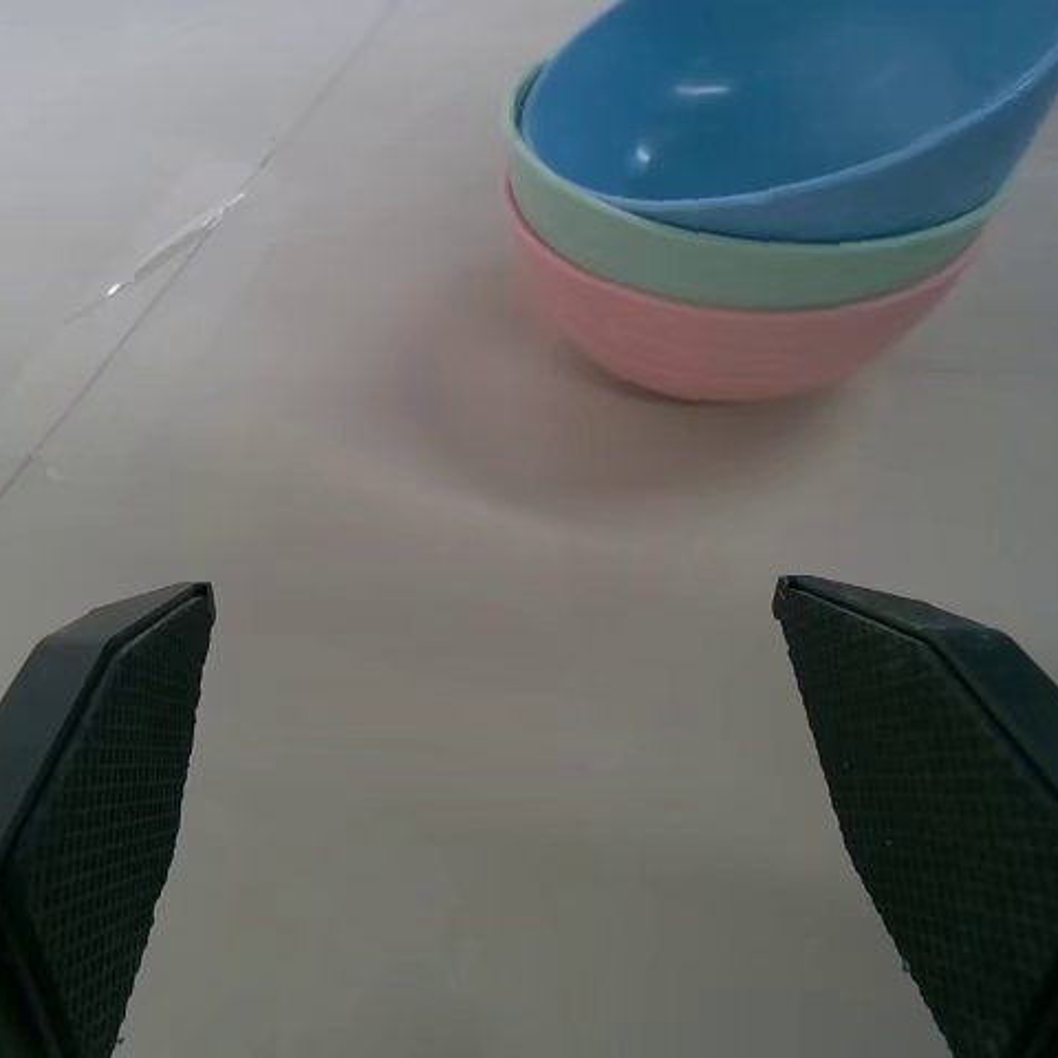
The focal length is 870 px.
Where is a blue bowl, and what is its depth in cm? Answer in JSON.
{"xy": [673, 100], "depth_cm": 28.9}
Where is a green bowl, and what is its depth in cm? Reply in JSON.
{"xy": [633, 252], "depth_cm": 21.5}
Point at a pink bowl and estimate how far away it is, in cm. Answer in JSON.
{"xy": [684, 351], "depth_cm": 23.3}
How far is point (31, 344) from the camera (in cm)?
32.7
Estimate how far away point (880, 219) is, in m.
0.20
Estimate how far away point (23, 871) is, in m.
0.06
